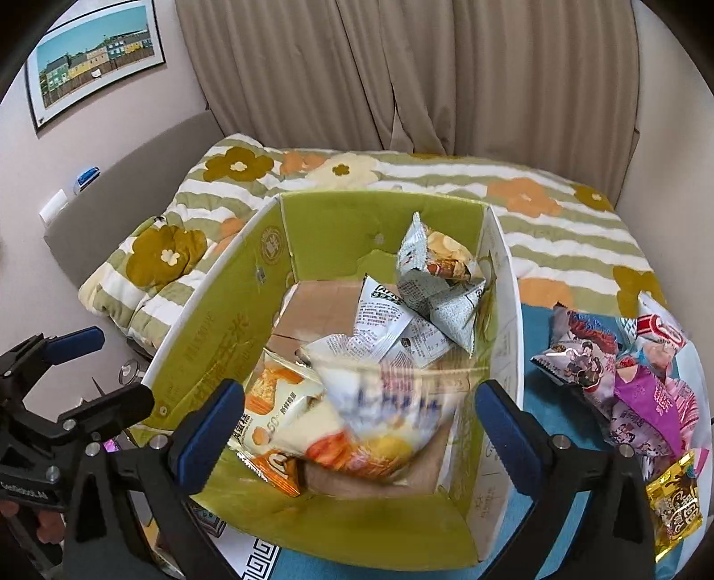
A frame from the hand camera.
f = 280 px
1. Order the surface at (347,282) and the surface at (226,92) by distance to the camera: which is closest? Answer in a sentence.
Of the surface at (347,282) and the surface at (226,92), the shallower in depth is the surface at (347,282).
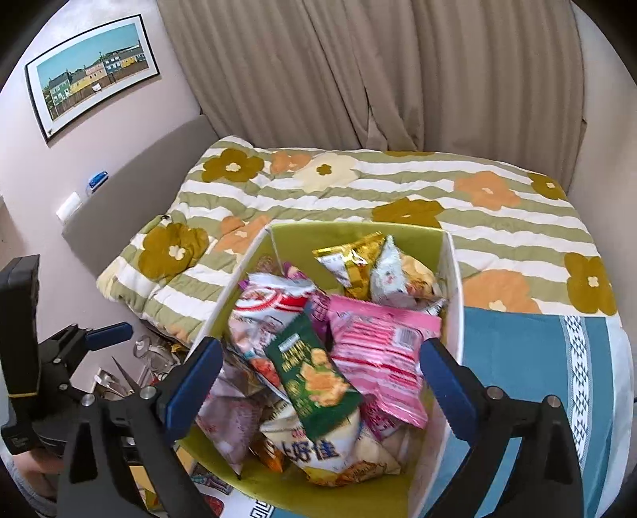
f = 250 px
2. Order the surface at (393,302) and the surface at (261,165) by distance to the camera: which is closest? Answer in a sentence.
Of the surface at (393,302) and the surface at (261,165), the shallower in depth is the surface at (393,302).
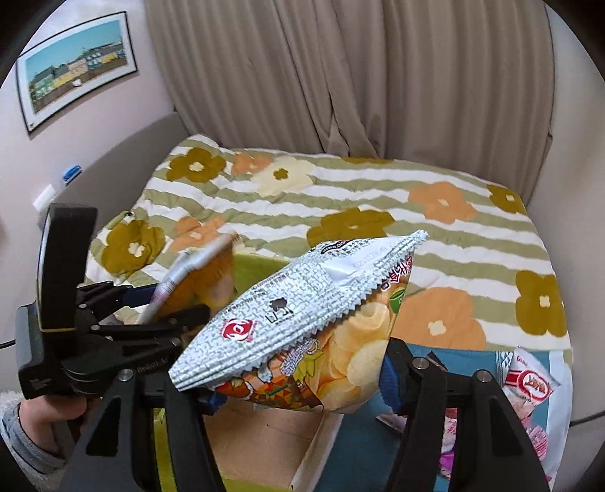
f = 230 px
3. Order the surface at (394,118) and the surface at (432,291) by distance to the camera: which is closest? Answer in a sentence.
Of the surface at (394,118) and the surface at (432,291), the shallower in depth is the surface at (432,291).
